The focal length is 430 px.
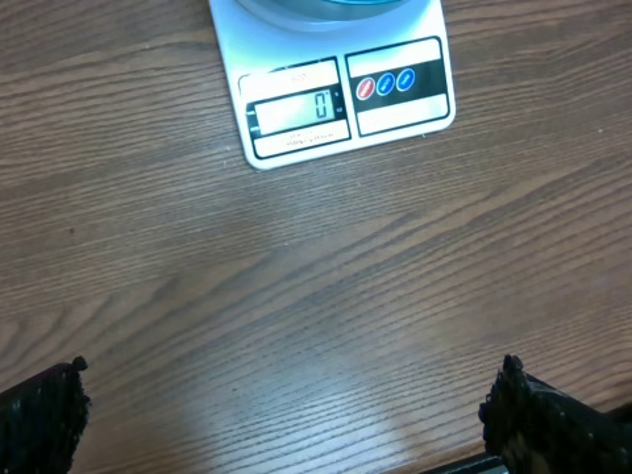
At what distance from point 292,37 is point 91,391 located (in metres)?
0.288

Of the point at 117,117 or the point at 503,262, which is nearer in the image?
the point at 117,117

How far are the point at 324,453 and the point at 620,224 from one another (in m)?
0.298

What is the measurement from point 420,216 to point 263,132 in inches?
5.22

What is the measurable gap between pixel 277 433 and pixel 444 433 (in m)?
0.135

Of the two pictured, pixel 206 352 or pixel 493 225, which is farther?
pixel 493 225

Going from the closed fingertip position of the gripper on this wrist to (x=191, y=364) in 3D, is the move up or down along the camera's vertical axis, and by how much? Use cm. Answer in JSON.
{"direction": "down", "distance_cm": 6.0}

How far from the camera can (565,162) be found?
13.39 inches

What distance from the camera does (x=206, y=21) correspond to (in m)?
0.292

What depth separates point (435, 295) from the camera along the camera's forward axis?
33.5 cm

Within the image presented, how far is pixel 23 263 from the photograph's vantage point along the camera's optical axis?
0.946ft

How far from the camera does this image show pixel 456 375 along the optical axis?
34.4cm

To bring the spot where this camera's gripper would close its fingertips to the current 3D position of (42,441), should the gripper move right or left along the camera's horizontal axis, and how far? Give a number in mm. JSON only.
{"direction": "left", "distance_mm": 47}

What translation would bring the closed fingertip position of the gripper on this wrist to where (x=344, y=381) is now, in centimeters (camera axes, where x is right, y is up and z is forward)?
(2.7, -7.7, 23.6)

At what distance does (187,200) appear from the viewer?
301 mm

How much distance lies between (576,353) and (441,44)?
267mm

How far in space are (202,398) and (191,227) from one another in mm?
129

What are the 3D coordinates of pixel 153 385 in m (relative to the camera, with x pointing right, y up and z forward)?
(-0.120, -0.110, 0.310)

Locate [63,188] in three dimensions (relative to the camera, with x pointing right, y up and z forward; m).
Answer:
(-0.176, 0.034, 0.288)

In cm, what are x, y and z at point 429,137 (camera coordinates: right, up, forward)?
(8.4, 7.4, 32.3)

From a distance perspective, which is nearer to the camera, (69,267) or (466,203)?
(69,267)

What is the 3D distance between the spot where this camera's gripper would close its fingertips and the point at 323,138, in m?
0.226

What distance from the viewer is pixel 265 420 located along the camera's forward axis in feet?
1.066

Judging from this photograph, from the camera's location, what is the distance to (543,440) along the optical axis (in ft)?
0.270

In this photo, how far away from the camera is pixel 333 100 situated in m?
0.293
